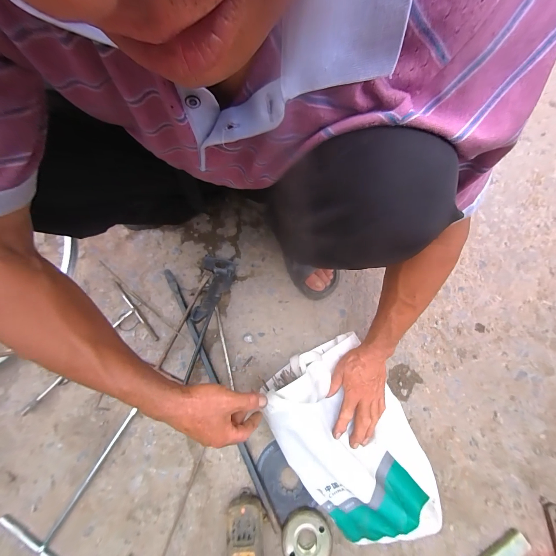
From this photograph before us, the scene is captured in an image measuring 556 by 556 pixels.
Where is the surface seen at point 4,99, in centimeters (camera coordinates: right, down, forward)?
(-19.2, -12.5, 16.8)

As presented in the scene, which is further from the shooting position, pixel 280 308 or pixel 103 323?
pixel 280 308

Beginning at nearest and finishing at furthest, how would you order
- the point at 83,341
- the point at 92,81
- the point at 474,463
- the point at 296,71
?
the point at 296,71, the point at 92,81, the point at 83,341, the point at 474,463

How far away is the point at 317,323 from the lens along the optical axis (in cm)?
56.0

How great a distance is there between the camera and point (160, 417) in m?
0.286

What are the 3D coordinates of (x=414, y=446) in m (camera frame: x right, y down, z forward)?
(0.238, 0.295, 0.417)

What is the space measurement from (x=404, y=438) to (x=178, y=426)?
38.7 centimetres

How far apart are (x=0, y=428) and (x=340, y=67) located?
80.1 cm

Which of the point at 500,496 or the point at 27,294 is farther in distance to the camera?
the point at 500,496

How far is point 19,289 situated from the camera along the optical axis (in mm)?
219

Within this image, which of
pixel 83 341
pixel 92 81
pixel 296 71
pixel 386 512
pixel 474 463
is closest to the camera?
pixel 296 71

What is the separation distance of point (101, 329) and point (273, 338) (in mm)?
342

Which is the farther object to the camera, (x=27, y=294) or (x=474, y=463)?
(x=474, y=463)

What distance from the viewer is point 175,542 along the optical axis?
0.424 metres

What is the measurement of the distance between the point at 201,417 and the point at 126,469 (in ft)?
1.043

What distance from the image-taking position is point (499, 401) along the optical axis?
51.6cm

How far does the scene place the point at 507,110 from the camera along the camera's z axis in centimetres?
17.1

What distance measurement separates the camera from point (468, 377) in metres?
0.531

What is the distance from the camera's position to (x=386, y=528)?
0.385m

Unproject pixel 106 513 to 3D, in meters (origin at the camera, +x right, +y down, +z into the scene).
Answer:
(-0.310, 0.426, 0.431)

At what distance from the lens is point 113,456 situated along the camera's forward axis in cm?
46.2

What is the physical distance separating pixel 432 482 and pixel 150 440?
50.3 cm

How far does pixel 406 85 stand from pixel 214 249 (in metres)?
0.516
